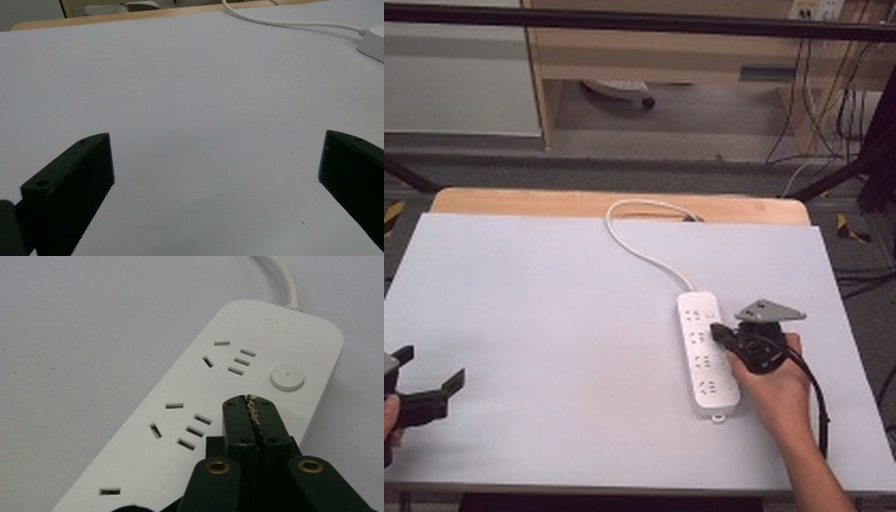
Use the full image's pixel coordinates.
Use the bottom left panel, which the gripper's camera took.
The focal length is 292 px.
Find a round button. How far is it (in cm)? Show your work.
Position in the image: (287, 378)
Opposite edges: (270, 377), (304, 377)
Size in the image = 304 − 270 = 34 px
Actual size ≈ 1.4 cm
Depth = focal length × actual size ÷ size in the image = 292 × 1.4 ÷ 34 = 12.0 cm
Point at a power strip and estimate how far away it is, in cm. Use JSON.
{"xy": [206, 381], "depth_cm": 13.0}
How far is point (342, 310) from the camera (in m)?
0.204
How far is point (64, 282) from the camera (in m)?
0.242
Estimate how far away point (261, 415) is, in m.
0.091
